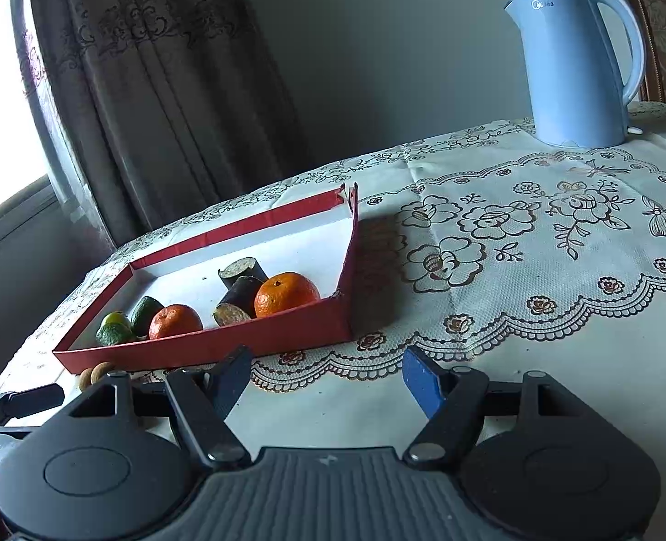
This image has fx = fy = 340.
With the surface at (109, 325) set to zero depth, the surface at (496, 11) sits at 437 mm.
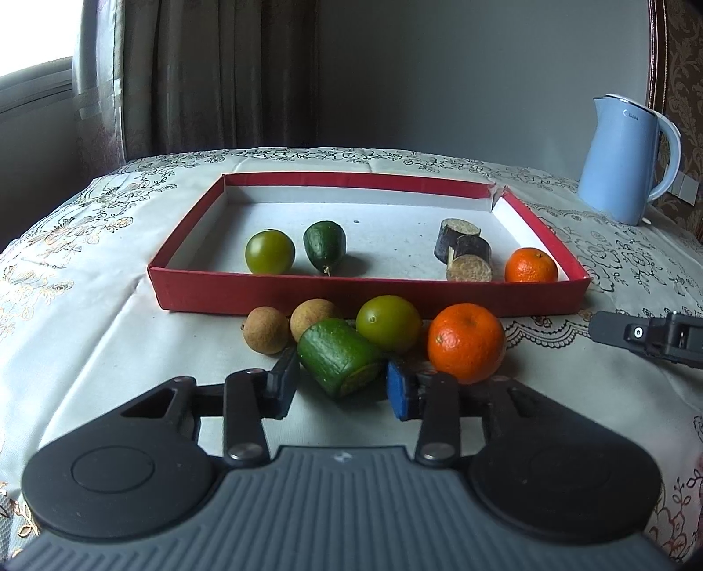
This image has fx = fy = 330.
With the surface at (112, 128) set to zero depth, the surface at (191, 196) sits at -155 mm.
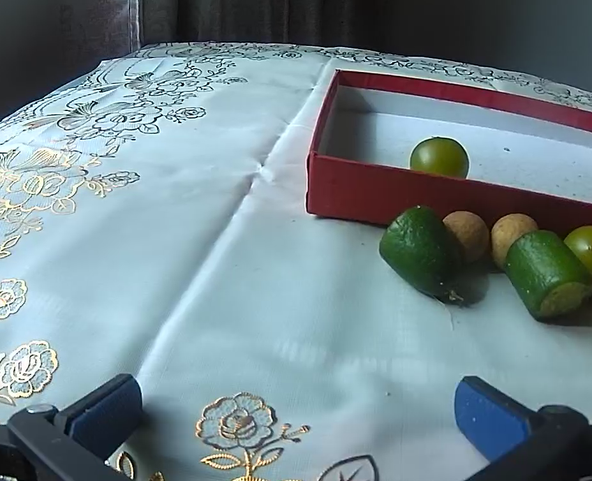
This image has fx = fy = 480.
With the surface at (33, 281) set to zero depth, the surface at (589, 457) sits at -116 mm.
